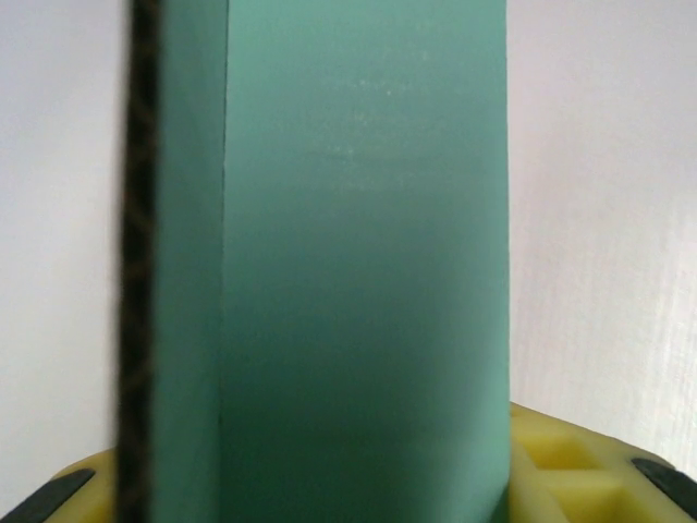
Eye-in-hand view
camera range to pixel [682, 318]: 181 millimeters
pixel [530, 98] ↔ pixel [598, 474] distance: 211 millimeters
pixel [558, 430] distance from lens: 70 millimeters
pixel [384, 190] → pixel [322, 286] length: 16 millimeters
